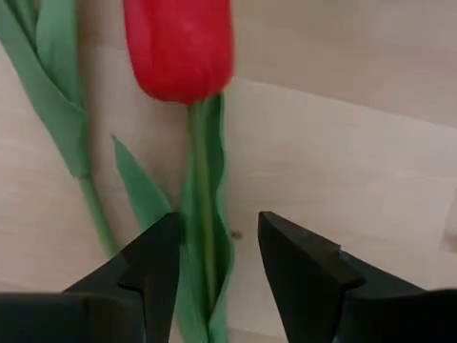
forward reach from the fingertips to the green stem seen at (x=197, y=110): 0.7 centimeters
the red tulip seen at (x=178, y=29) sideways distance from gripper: Left: 1.3 centimeters
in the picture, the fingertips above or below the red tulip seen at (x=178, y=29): Below
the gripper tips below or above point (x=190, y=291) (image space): Above
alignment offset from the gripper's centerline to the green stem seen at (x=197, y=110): Left: 0.7 centimeters / up: 4.0 centimeters
